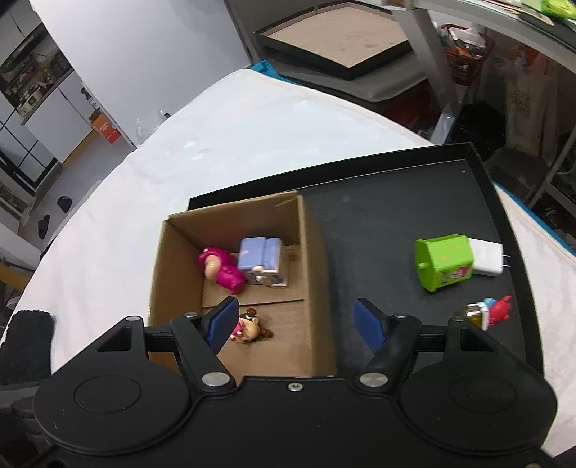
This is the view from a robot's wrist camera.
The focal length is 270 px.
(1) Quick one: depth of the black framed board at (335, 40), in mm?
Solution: Around 536 millimeters.
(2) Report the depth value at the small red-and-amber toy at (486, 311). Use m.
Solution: About 0.20 meters from the camera.
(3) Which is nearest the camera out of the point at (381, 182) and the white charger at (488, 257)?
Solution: Pretty sure it's the white charger at (488, 257).
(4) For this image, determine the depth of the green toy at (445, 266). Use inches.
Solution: Roughly 8 inches from the viewpoint.
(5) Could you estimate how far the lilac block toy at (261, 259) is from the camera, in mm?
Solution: Somewhere near 256 millimeters.
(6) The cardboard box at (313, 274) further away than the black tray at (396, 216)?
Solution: No
